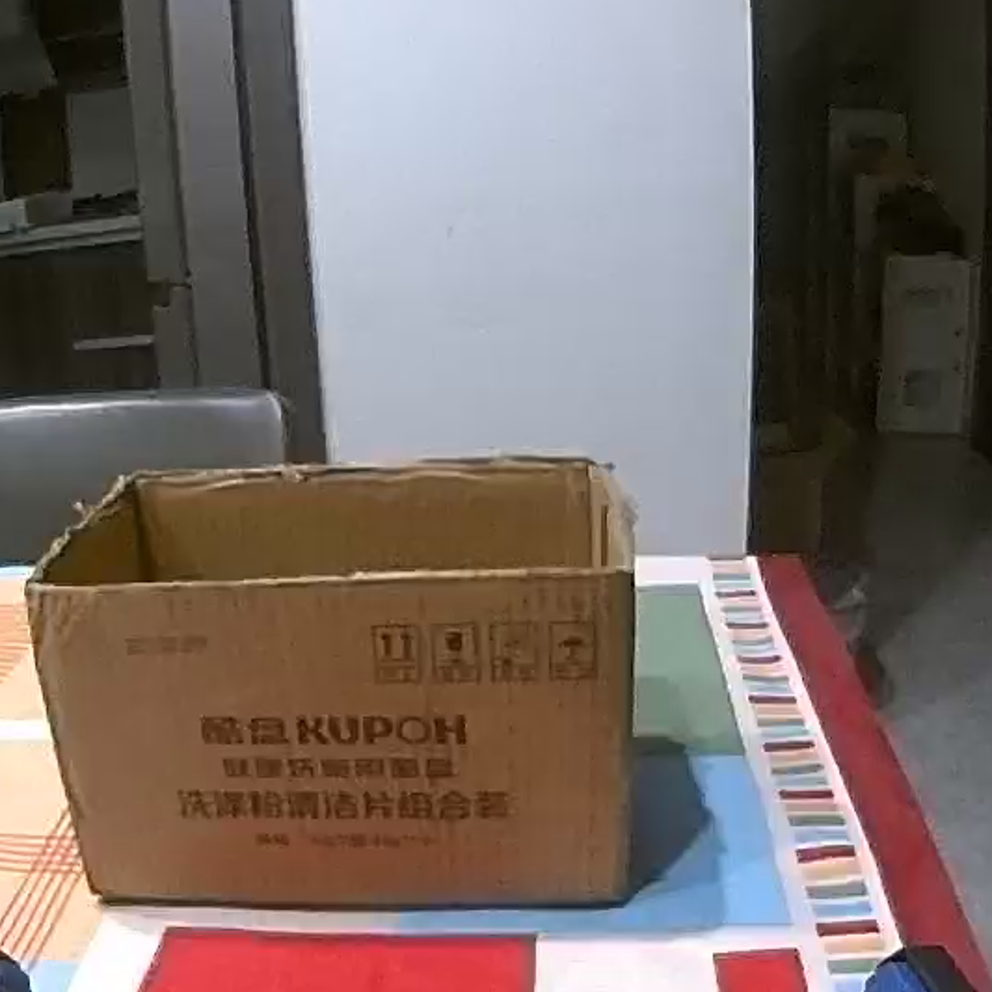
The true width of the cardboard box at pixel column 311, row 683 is 231 millimetres.
